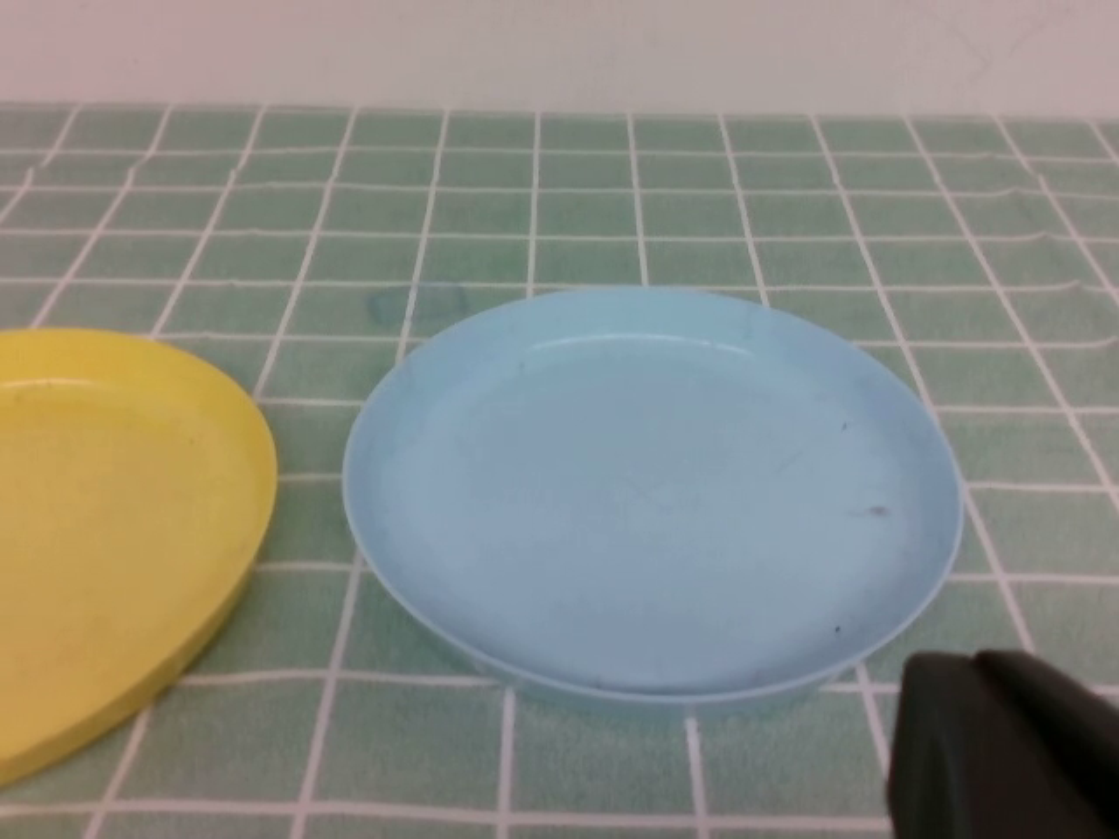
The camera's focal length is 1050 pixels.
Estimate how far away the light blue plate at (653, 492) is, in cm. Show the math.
Real size ≈ 18.8 cm
Opposite edges: (343, 496), (960, 496)
Apparent size = 960 − 343 = 617 px
Distance from the camera = focal length × real size ÷ apparent size = 1050 × 18.8 ÷ 617 = 32.0 cm
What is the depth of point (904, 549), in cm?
32.0
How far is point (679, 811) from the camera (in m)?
0.262
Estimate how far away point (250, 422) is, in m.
0.352
